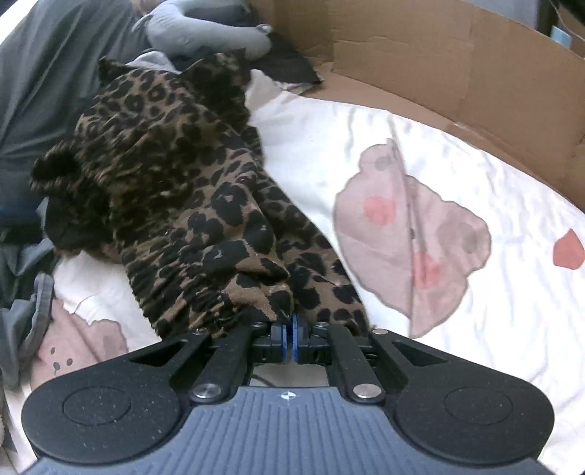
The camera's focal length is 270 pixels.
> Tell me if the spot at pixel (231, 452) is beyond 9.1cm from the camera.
no
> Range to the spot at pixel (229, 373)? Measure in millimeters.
roughly 66mm
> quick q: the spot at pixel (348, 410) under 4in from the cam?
yes
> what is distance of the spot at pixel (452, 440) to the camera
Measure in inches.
roughly 1.5in
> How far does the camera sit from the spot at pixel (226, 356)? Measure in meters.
roughly 0.075m
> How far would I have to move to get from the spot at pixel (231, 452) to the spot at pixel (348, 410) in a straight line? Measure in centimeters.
roughly 2.7cm
